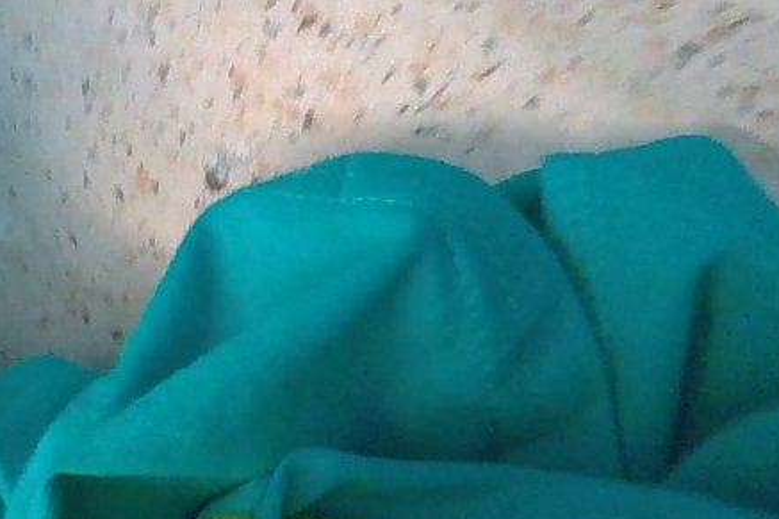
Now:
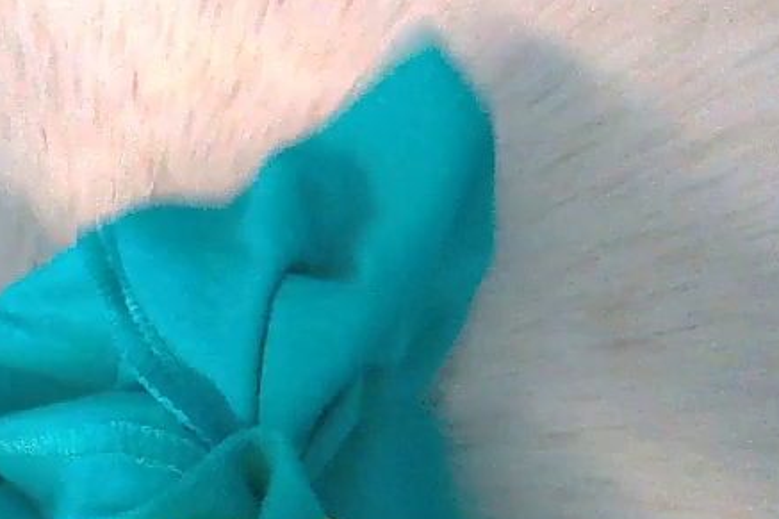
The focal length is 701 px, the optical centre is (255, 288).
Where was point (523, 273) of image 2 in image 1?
out of view
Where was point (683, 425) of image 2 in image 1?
out of view
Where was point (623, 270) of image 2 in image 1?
out of view
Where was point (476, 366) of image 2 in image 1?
out of view
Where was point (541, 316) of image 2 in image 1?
out of view
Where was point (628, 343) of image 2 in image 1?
out of view
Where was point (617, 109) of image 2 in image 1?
out of view
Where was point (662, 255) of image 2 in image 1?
out of view
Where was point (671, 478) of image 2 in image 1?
out of view
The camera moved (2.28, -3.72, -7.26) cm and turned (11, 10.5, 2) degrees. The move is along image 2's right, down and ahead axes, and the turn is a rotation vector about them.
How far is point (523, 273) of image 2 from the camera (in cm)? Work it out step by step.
Same point in image 1: out of view, so can't triangulate
Depth by eye ≈ 18.5 cm
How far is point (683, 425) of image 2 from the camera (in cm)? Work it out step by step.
Same point in image 1: out of view, so can't triangulate
Depth by eye ≈ 16.7 cm
